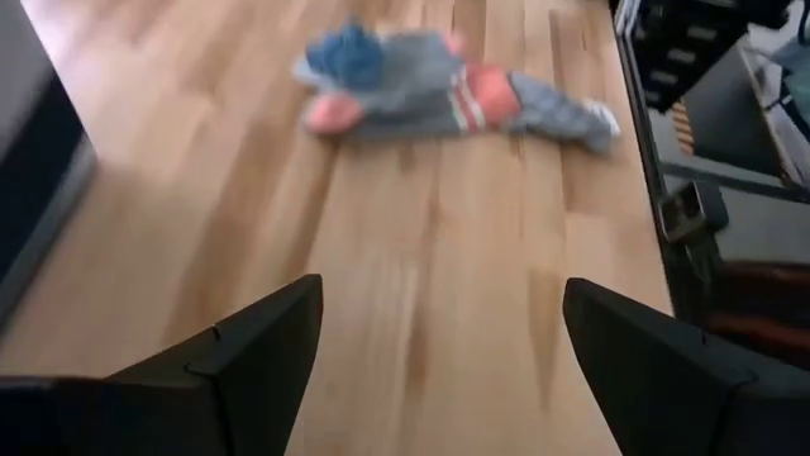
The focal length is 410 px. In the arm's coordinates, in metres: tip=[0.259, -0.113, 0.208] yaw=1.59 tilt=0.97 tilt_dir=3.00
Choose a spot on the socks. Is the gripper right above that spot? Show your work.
Socks: pixel (443, 99)
Going straight down, the gripper lands at: (351, 429)
Offset right in the image ≈ 0.069 m
Offset up in the image ≈ 0.328 m
Image right, in the arm's axes = (cos(yaw), sin(yaw)) = (cos(1.59), sin(1.59)) = (-0.019, 1.000)
Image up, in the arm's axes = (-sin(yaw), cos(yaw)) = (-1.000, -0.019)
Move = offset right × image right + offset up × image up = 0.069 × (-0.019, 1.000) + 0.328 × (-1.000, -0.019) = (-0.329, 0.063) m
New position = tip + move = (0.259, -0.113) + (-0.329, 0.063) = (-0.070, -0.050) m
Distance to move = √((-0.329)² + 0.063²) = 0.335 m
Lined up (within 0.02 m)? 0.335 ≥ 0.02, so no
